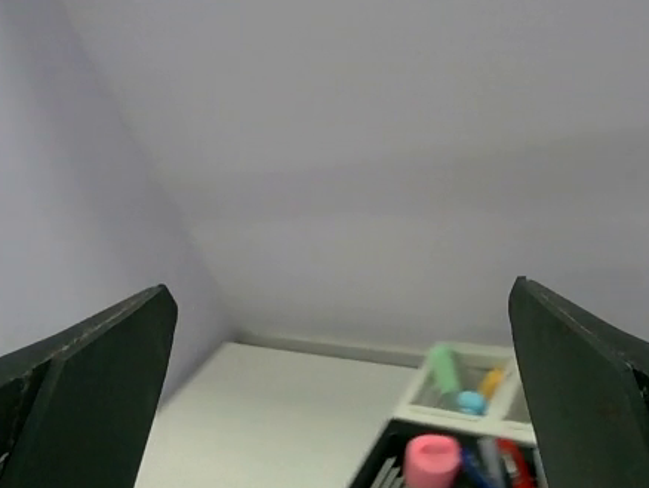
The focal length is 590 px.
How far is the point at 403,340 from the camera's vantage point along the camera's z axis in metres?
0.820

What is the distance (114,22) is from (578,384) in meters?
0.831

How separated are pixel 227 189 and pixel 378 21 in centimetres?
36.8

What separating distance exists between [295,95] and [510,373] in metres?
0.389

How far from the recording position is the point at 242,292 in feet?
3.217

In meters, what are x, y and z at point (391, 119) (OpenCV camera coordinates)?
(0.074, -0.135, 0.629)

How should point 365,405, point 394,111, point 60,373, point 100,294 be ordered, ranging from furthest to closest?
point 100,294
point 365,405
point 394,111
point 60,373

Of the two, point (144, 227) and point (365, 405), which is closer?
point (365, 405)

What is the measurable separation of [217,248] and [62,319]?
24.5cm

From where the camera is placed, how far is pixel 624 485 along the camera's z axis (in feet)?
0.277

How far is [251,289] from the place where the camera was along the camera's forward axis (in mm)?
964

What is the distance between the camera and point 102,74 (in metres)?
0.868

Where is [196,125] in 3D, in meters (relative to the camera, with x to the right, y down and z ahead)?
(-0.176, -0.164, 0.816)

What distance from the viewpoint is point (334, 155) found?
0.702 meters

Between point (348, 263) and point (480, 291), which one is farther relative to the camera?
point (348, 263)

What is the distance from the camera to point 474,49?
21.00 inches

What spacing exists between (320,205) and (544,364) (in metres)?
0.649

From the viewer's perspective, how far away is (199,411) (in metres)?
0.854

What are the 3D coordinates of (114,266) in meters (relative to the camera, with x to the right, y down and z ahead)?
(-0.304, 0.032, 0.872)

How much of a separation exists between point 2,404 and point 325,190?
2.196 feet

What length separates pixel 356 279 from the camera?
2.641ft

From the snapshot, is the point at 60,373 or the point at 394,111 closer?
the point at 60,373

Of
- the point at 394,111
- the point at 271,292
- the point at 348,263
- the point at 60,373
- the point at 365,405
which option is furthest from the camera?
the point at 271,292
